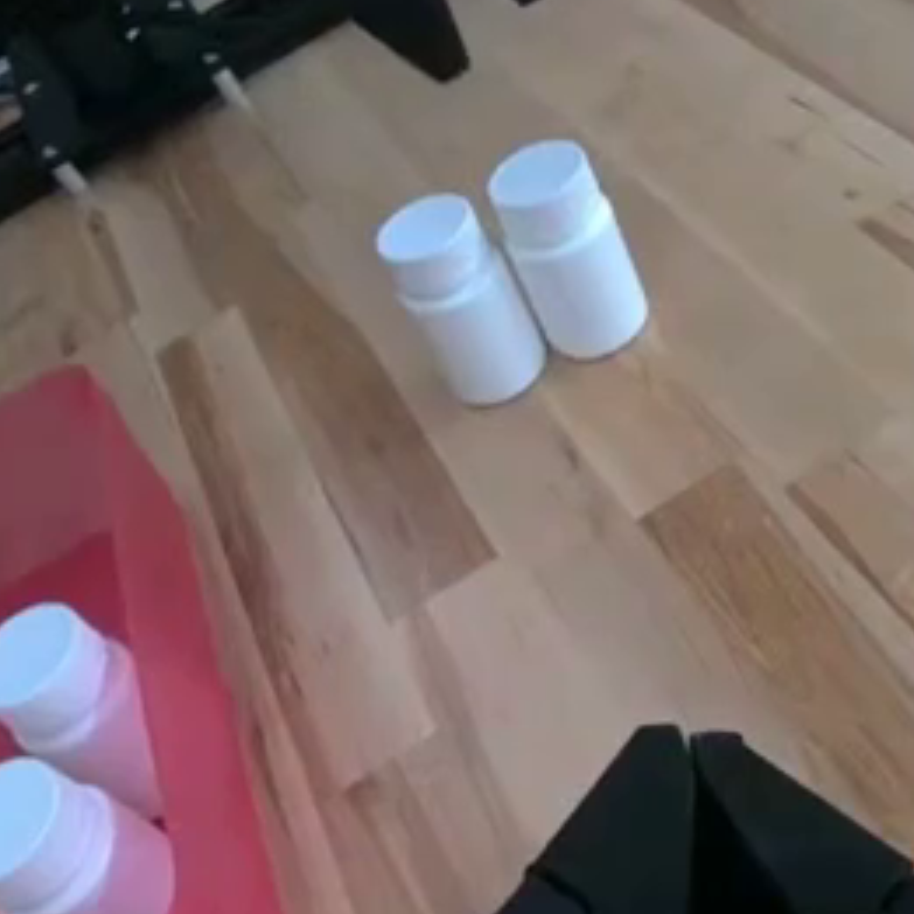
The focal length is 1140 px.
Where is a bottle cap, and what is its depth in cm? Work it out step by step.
Position in the image: (428, 243)
Edge pixels: (391, 268), (478, 224)
Size in pixels = √((478 − 391)² + (268 − 224)²) = 97 px
True size ≈ 3.3 cm
Distance from the camera = focal length × true size / size in pixels = 1140 × 3.3 / 97 = 38.8 cm
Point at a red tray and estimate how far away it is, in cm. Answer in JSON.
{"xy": [19, 516], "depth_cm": 44.2}
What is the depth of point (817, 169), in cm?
45.1
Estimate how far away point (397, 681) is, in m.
0.365
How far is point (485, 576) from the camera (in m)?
0.380
